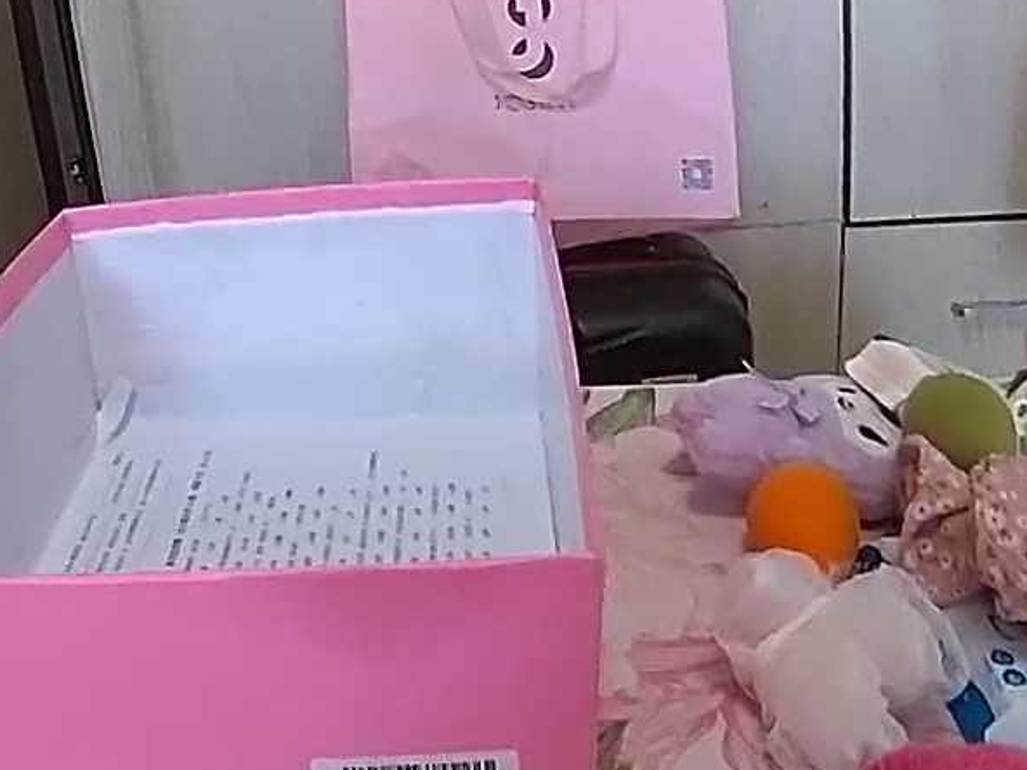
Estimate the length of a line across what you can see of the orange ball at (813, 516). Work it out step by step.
Physical size: about 4.0 cm
Edges: (750, 497), (860, 530)
Apparent size = sqrt((860 - 750)^2 + (530 - 497)^2) = 115 px
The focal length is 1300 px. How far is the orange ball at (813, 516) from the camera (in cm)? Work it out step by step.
Depth = focal length * physical size / apparent size = 1300 * 4.0 / 115 = 45.2 cm
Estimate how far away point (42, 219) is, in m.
1.378
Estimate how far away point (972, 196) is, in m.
1.182
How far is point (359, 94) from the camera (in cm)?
101.1
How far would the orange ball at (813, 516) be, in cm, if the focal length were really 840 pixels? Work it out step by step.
Depth = focal length * physical size / apparent size = 840 * 4.0 / 115 = 29.2 cm
